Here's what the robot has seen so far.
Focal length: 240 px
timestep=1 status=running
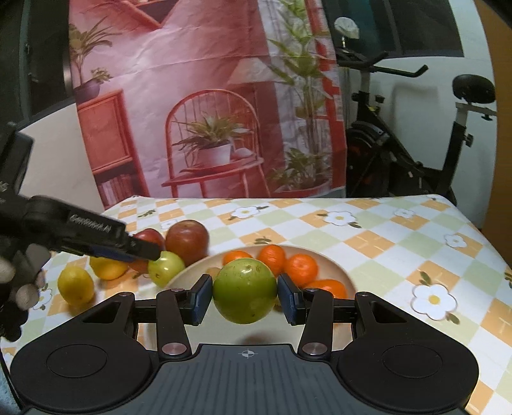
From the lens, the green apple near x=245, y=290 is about 12.5 cm away.
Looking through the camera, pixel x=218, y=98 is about 88.9 cm away.
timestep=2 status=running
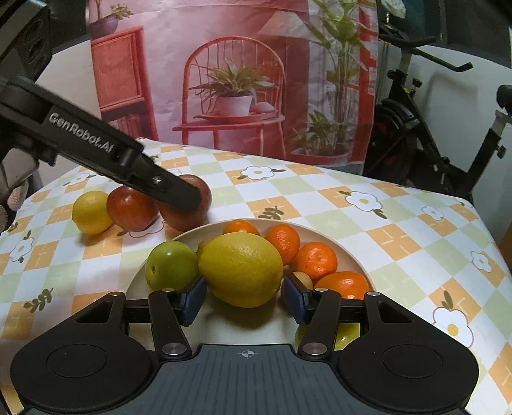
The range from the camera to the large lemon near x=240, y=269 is 13.1 cm.
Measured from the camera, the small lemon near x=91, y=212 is 24.5 cm away.
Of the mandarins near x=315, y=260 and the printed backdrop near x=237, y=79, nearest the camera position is the mandarins.
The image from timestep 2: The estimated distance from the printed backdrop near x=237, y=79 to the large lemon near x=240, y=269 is 88.0 cm.
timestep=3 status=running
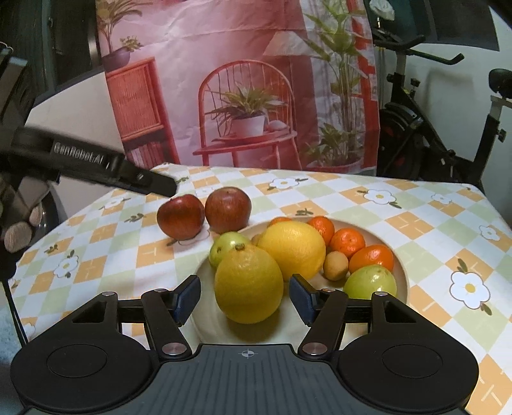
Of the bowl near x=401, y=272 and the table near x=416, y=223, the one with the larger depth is the table.
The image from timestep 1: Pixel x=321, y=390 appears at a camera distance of 4.2 cm.
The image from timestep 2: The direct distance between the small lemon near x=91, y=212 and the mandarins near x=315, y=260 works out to 25.3 cm.
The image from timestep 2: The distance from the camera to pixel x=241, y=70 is 77.6 cm.
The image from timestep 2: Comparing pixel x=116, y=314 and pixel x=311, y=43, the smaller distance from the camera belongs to pixel x=116, y=314.
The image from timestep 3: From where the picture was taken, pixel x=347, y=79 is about 91.5 cm away.
